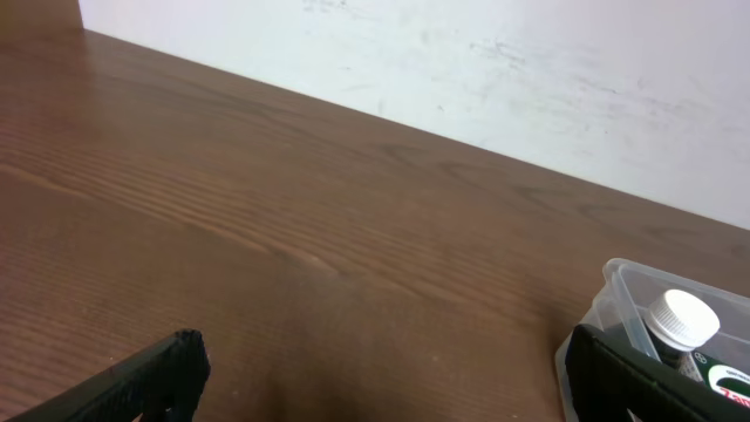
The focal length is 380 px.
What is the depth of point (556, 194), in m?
0.550
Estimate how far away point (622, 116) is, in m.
0.548
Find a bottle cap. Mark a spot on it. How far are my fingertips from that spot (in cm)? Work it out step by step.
Where the fingertips would meet: pixel (372, 346), depth ≈ 9.5 cm
Bottle cap: pixel (681, 320), depth ≈ 21.1 cm
Ahead = object depth − fingertip depth = 21.1 − 9.5 = 11.6 cm
Right of the fingertips ≈ 17.2 cm
Down from the fingertips ≈ 2.7 cm
Total distance = √(ahead² + right² + down²) = √(11.6² + 17.2² + 2.7²) = 20.9 cm
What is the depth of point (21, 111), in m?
0.400
